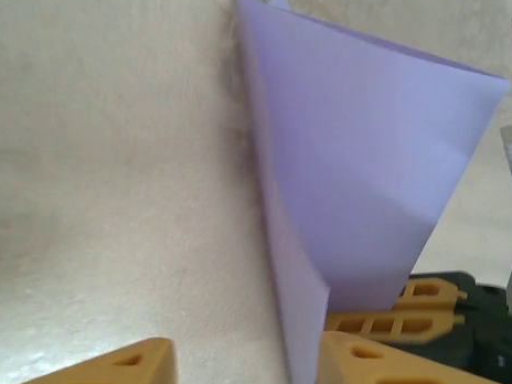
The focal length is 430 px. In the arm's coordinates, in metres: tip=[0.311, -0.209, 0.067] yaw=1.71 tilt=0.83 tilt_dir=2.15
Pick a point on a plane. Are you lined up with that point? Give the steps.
Plane: pixel (365, 144)
Spot straight below the gripper: (122, 291)
Error right in the image ≈ 0.057 m
Error up in the image ≈ 0.045 m
Image right, in the arm's axes = (cos(yaw), sin(yaw)) = (cos(1.71), sin(1.71)) = (-0.139, 0.990)
Image up, in the arm's axes = (-sin(yaw), cos(yaw)) = (-0.990, -0.139)
Move = error right · image right + error up · image up = 0.057 · (-0.139, 0.990) + 0.045 · (-0.990, -0.139) = (-0.052, 0.050) m
New position = tip + move = (0.311, -0.209) + (-0.052, 0.050) = (0.259, -0.159) m
Distance to move = √((-0.052)² + 0.050²) = 0.072 m
Lined up (within 0.02 m)? 0.072 ≥ 0.02, so no
